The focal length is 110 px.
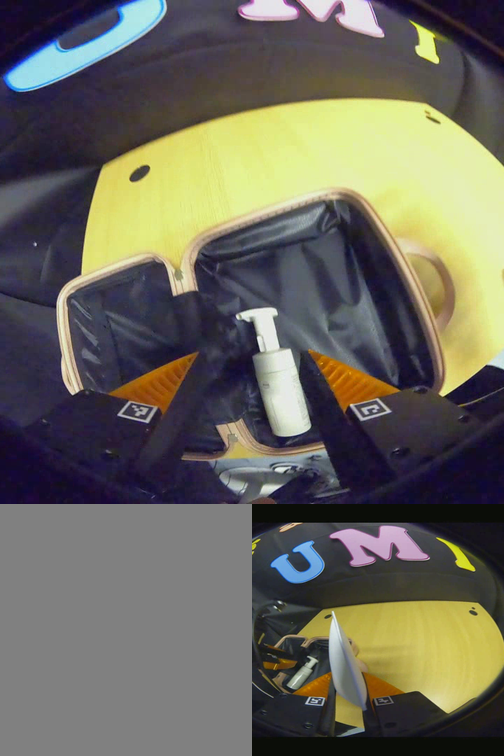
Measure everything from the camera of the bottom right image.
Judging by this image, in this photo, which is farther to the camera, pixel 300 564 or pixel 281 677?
pixel 300 564

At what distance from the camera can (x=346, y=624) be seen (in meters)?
0.51

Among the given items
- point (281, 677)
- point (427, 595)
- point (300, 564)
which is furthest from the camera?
point (427, 595)

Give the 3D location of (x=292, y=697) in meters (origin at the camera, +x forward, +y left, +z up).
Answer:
(0.044, 0.063, -0.062)

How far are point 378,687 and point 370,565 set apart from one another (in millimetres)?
491

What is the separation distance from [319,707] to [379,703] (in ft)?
0.15

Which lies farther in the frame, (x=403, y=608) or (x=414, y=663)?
(x=403, y=608)

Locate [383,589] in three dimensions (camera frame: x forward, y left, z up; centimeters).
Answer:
(52.0, -4.1, 23.7)

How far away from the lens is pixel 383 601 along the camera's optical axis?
60.2cm

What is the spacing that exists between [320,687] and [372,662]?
25.2cm

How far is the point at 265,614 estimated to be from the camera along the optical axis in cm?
39.7

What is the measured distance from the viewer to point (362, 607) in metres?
0.61

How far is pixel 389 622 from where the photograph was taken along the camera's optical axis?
1.541 feet

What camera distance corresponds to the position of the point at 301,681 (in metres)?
0.23

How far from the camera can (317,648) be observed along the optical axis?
0.39m

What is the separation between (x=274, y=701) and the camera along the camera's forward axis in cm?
2.8

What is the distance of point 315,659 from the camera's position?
32.5 cm

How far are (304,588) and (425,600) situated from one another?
0.71m

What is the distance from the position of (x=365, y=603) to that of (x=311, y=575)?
0.37m

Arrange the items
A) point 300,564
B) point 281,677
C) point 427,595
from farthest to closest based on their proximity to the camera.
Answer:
point 427,595 > point 300,564 > point 281,677

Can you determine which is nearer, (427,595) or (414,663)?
(414,663)

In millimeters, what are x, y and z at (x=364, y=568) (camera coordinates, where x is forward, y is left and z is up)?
(402, 33, 321)

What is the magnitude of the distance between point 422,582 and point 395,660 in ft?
1.45
